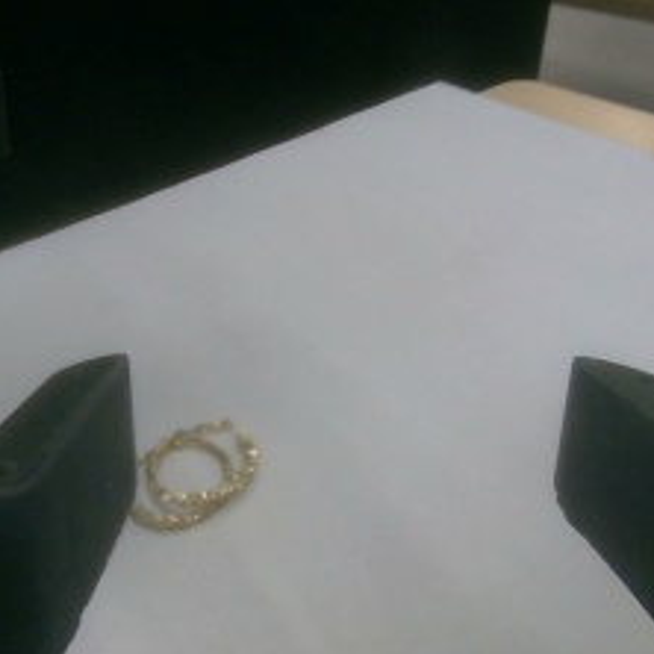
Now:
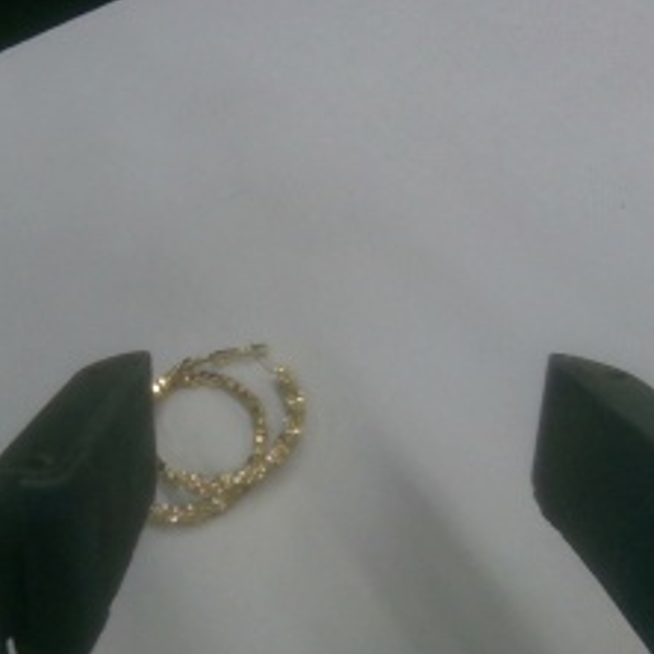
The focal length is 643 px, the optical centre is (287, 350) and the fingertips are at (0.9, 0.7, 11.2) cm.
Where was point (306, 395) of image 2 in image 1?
[259, 450]
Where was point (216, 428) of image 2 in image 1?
[198, 472]
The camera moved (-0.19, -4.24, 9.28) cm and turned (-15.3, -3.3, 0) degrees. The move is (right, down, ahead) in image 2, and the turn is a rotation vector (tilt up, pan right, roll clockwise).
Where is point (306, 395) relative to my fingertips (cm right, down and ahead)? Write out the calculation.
Match in image 1: (259, 450)
Lens distortion: small
Corrected for the turn = (259, 450) rotated by (15.3, 3.3, 0) degrees = (296, 277)
Disparity in y = 277 - 395 = -118 px
Pixels from centre = 277 - 350 = -73 px
Depth = (focal length * move down - pixels from centre * move ahead) / disparity = (643 * (-4.24) - (-73) * 9.28) / (-118) = (-2726.32 - (-677.44)) / (-118) = -2048.88 / (-118) = 17.4 cm
Right of the camera = (x - centre x) * depth / focal length = (306 - 287) * 17.4 / 643 = 0.5 cm
Down from the camera = (y - centre y) * depth / focal length = (395 - 350) * 17.4 / 643 = 1.2 cm
Offset = (right, down, depth) - fingertips = (0.5, 1.2, 17.4) - (0.9, 0.7, 11.2) = (-0.4, 0.5, 6.2) cm
If I closed now, would that point be between the fingertips? no
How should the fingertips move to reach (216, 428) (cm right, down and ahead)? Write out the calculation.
Match in image 1: (198, 472)
Lens distortion: small
Corrected for the turn = (198, 472) rotated by (15.3, 3.3, 0) degrees = (237, 298)
Disparity in y = 298 - 428 = -130 px
Pixels from centre = 298 - 350 = -52 px
Depth = (focal length * move down - pixels from centre * move ahead) / disparity = (643 * (-4.24) - (-52) * 9.28) / (-130) = (-2726.32 - (-482.56)) / (-130) = -2243.76 / (-130) = 17.3 cm
Right of the camera = (x - centre x) * depth / focal length = (216 - 287) * 17.3 / 643 = -1.9 cm
Down from the camera = (y - centre y) * depth / focal length = (428 - 350) * 17.3 / 643 = 2.1 cm
Offset = (right, down, depth) - fingertips = (-1.9, 2.1, 17.3) - (0.9, 0.7, 11.2) = (-2.8, 1.4, 6.1) cm
If I closed now, would that point be between the fingertips? no
